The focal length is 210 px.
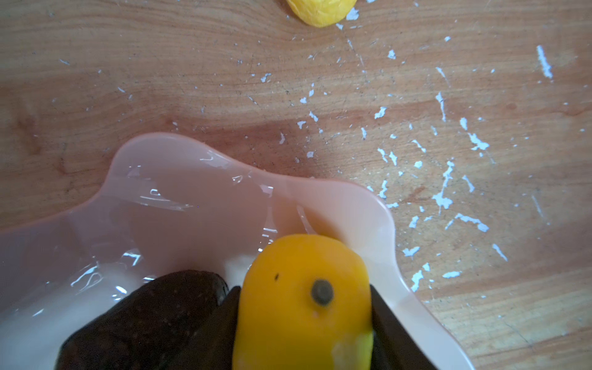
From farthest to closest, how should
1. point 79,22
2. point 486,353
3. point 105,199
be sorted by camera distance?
point 486,353, point 79,22, point 105,199

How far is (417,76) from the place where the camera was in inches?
6.67

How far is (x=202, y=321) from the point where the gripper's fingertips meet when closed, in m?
0.05

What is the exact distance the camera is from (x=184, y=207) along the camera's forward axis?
115mm

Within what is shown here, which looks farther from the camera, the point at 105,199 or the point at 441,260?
the point at 441,260

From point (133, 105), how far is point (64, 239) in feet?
0.30

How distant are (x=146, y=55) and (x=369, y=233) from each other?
0.615 feet

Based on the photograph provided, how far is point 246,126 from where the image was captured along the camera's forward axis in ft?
0.51

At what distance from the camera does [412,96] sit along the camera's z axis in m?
0.17

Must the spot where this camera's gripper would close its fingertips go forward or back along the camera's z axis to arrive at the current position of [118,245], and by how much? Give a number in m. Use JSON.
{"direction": "forward", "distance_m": 0.021}

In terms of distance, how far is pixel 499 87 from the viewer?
17.7 centimetres

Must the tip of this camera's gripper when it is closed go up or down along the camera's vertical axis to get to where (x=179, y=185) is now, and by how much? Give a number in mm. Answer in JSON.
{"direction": "up", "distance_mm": 47}

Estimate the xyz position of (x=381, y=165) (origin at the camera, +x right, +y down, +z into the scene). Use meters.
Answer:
(0.065, -0.010, 0.167)

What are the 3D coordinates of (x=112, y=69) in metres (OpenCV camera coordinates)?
(-0.134, -0.072, 0.147)

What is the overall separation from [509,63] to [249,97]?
22.1 centimetres

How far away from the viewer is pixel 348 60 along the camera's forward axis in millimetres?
164

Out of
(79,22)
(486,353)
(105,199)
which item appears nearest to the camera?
(105,199)

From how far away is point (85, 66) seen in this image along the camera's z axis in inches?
5.73

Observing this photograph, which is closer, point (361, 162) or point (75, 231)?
point (75, 231)

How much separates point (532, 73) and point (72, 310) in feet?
1.21

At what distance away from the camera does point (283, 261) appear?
7.4cm

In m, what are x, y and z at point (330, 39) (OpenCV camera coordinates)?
(0.023, -0.101, 0.162)

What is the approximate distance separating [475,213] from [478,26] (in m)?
0.15

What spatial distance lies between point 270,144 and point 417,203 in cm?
12.7

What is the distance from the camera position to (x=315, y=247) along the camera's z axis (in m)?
0.08

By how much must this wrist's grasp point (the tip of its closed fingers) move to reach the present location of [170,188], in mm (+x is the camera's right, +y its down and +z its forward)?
(-64, -46, 9)

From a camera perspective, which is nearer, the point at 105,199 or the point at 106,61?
the point at 105,199
